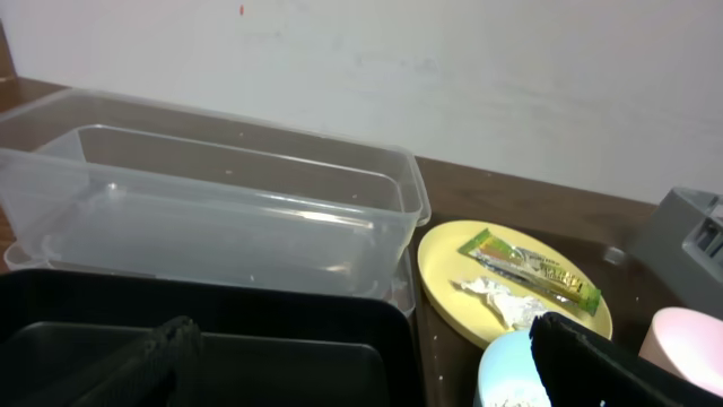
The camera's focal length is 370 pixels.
### Is 12 centimetres more than the distance from the fingertips to the tub at 215,204?
no

